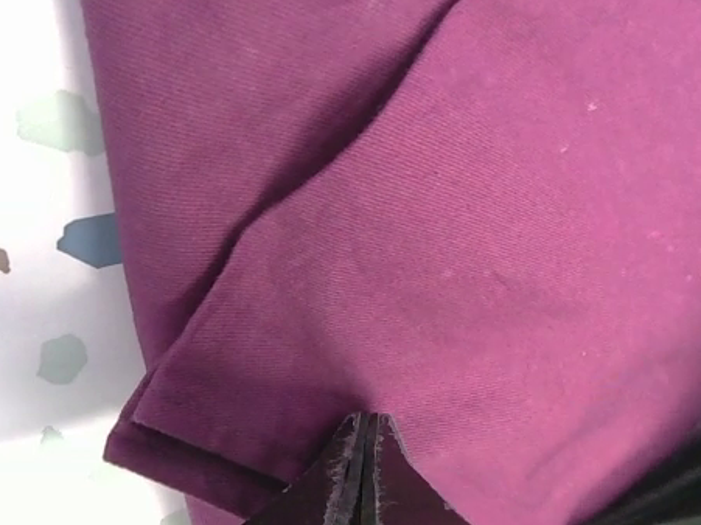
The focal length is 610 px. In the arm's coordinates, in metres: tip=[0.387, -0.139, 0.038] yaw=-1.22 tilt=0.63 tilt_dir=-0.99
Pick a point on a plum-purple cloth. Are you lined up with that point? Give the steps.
Plum-purple cloth: pixel (504, 196)
Spot straight below the gripper: (359, 405)
Error right in the picture ≈ 0.046 m
Error up in the picture ≈ 0.042 m
Picture right, in the arm's axes = (cos(yaw), sin(yaw)) = (cos(-1.22), sin(-1.22)) = (0.344, -0.939)
Picture up, in the arm's axes = (-sin(yaw), cos(yaw)) = (0.939, 0.344)
Move = error right · picture right + error up · picture up = 0.046 · (0.344, -0.939) + 0.042 · (0.939, 0.344) = (0.055, -0.029) m
New position = tip + move = (0.387, -0.139) + (0.055, -0.029) = (0.442, -0.168) m
Distance to move = √(0.055² + (-0.029)²) = 0.062 m
Lined up (within 0.02 m)? 0.062 ≥ 0.02, so no
